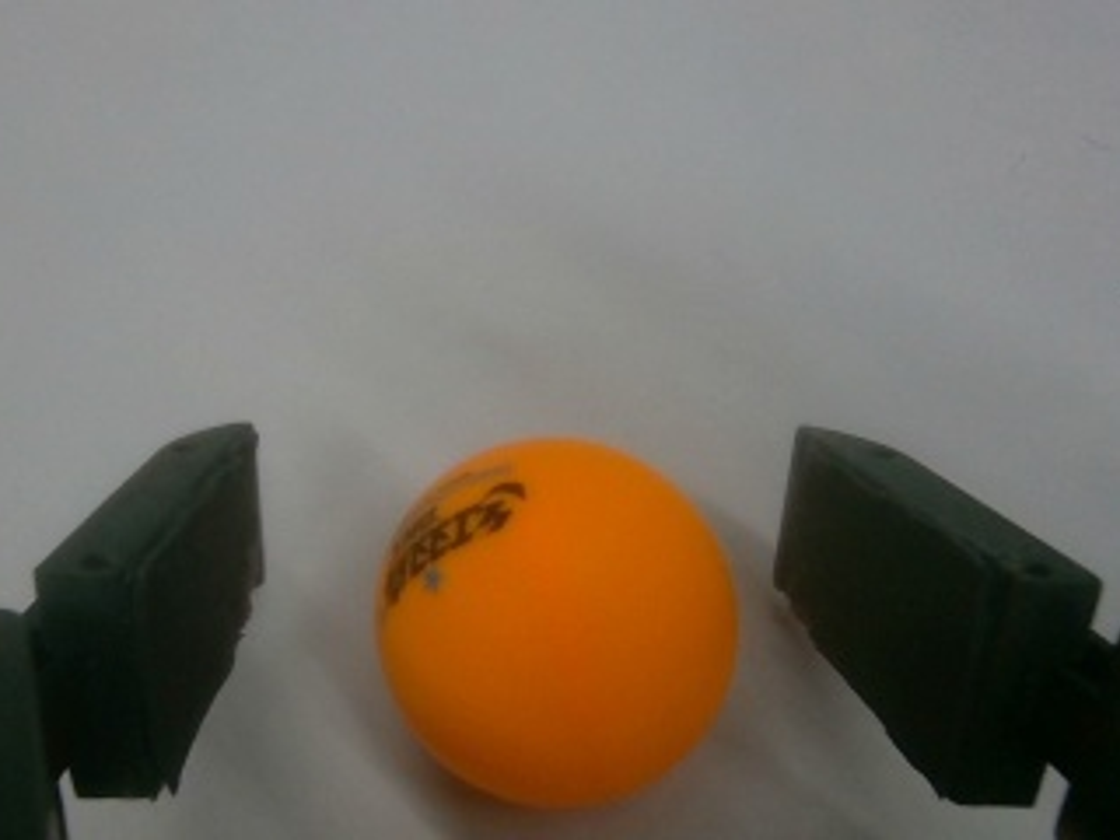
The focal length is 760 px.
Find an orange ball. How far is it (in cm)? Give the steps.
Position in the image: (558, 593)
Edges: (379, 624), (736, 624)
Apparent size = 736 − 379 = 357 px
Actual size ≈ 3.8 cm
Distance from the camera = focal length × actual size / apparent size = 760 × 3.8 / 357 = 8.1 cm
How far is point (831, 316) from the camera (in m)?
0.137
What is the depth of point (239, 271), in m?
0.149
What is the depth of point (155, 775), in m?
0.065
